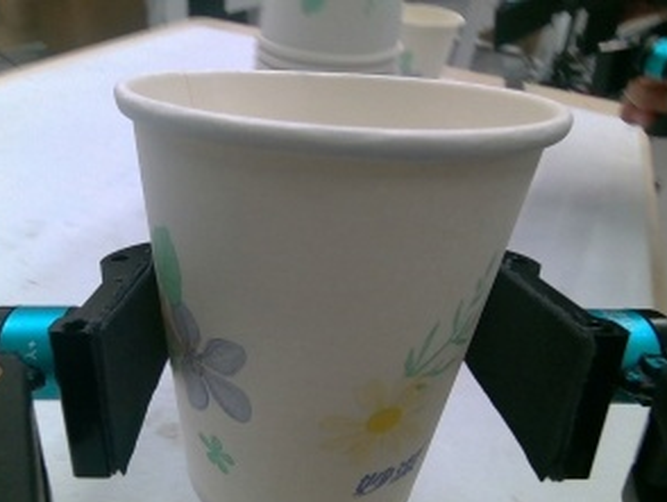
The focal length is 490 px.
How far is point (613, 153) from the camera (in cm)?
39.5
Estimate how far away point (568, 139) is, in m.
0.412
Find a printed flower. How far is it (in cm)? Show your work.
Pixel: (382, 428)
Endpoints: (326, 433), (420, 407)
Span in the image = √((420 - 326)² + (433 - 407)²) = 98 px
Real span ≈ 1.6 cm
Depth = focal length · real span / span in the image = 490 · 1.6 / 98 = 8.0 cm
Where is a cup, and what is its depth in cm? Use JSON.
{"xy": [334, 182], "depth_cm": 5.4}
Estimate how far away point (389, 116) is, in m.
0.102
